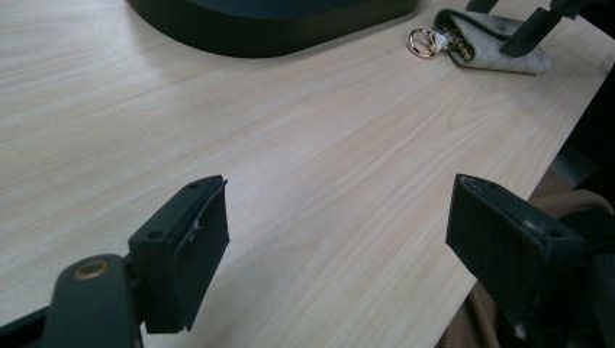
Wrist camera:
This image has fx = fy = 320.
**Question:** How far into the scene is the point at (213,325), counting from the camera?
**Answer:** 0.124 metres

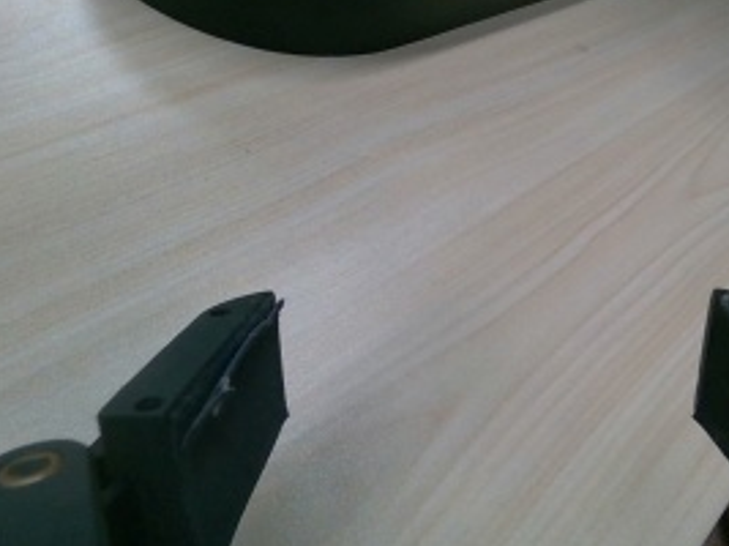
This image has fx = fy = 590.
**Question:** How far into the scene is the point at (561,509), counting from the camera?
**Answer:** 0.142 metres

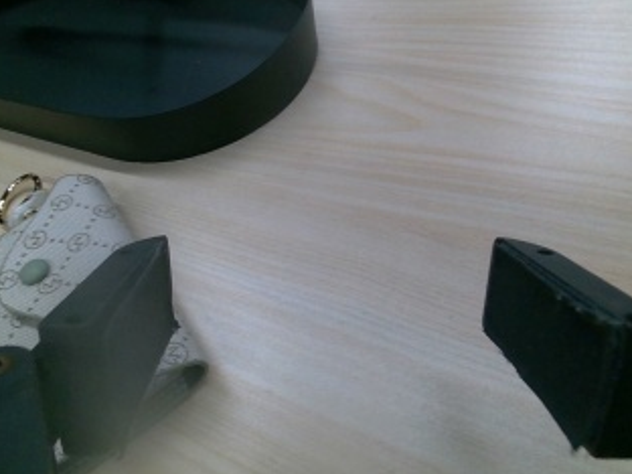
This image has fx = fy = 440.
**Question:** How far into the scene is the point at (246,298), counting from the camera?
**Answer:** 0.166 metres

